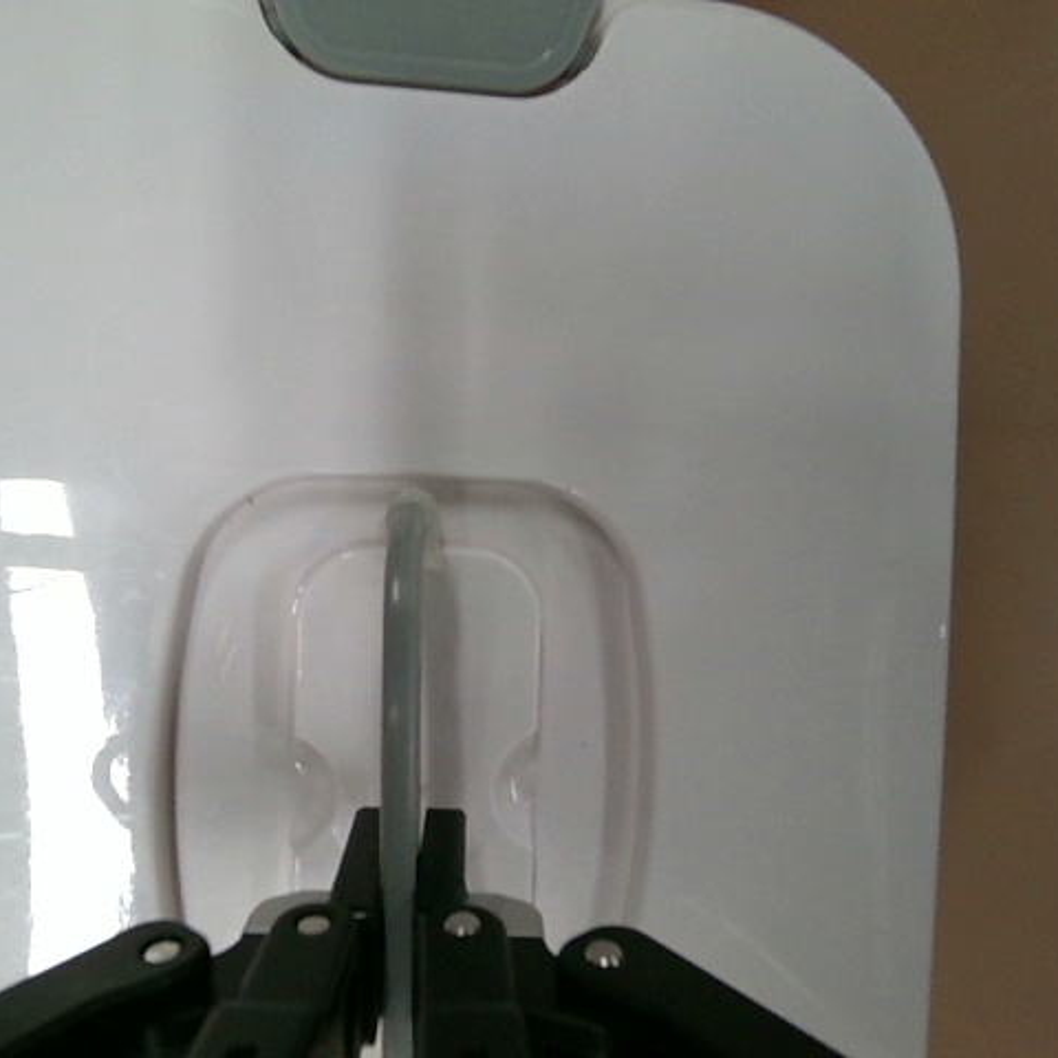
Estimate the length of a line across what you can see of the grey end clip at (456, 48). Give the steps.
True span ≈ 7.9 cm
Opposite edges: (287, 48), (594, 48)
Apparent span = 594 - 287 = 307 px
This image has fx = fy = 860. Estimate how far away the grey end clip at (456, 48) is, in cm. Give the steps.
Depth = focal length · true span / apparent span = 860 · 7.9 / 307 = 22.1 cm
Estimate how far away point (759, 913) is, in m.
0.244
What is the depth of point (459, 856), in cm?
14.4
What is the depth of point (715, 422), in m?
0.233
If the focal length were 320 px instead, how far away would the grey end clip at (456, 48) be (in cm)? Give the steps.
Depth = focal length · true span / apparent span = 320 · 7.9 / 307 = 8.2 cm
